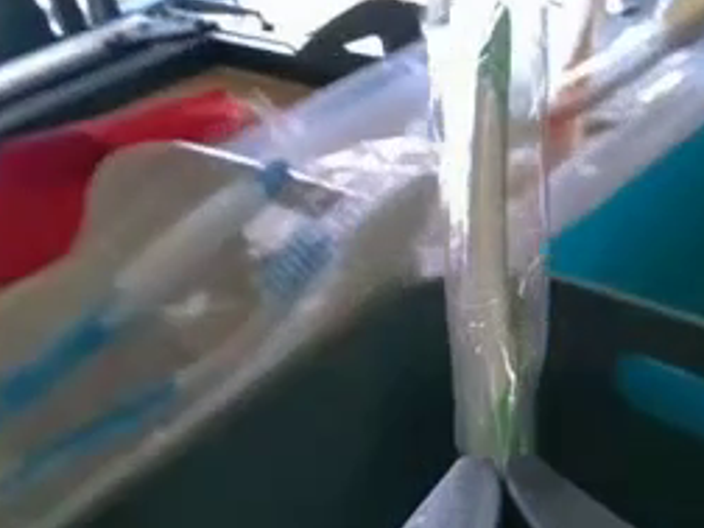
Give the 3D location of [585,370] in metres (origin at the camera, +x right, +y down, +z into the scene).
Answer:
(0.054, 0.024, 0.203)

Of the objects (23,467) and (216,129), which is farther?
(216,129)

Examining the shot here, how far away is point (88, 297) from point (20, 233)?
188 millimetres

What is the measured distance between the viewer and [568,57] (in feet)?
1.167

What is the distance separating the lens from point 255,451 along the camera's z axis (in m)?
0.193

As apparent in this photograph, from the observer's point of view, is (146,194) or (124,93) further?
(124,93)

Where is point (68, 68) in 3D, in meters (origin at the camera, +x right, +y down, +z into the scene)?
(-0.189, -0.130, 0.636)

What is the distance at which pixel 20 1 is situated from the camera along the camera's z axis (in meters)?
3.181

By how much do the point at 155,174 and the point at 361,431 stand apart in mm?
140

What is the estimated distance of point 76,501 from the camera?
0.173 meters

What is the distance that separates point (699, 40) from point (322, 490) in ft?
0.708

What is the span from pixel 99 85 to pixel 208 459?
17.79 inches

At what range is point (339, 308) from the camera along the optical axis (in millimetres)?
207

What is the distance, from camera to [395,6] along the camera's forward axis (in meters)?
0.559

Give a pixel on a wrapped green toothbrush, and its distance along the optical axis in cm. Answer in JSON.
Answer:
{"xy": [487, 222], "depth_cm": 12.7}

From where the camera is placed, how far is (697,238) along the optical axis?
28.7cm

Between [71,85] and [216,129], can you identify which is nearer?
[216,129]

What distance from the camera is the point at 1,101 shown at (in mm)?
600
